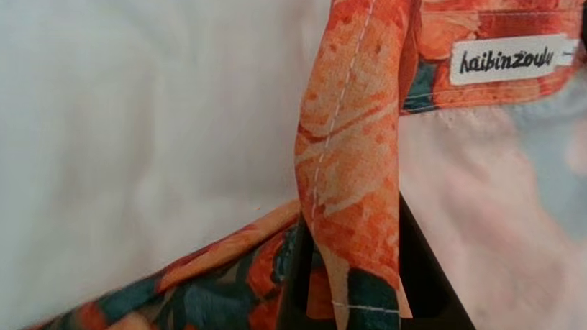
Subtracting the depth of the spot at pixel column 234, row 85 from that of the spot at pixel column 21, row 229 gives -27 millimeters.
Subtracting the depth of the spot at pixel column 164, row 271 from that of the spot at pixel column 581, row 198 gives 54 millimeters.
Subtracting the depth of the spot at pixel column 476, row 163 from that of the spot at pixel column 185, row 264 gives -40 millimeters.
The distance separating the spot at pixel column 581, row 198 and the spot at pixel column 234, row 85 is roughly 162 millimeters.
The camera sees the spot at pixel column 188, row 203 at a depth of 162 millimeters.
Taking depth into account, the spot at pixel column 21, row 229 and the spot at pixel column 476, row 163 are 171 millimeters apart.
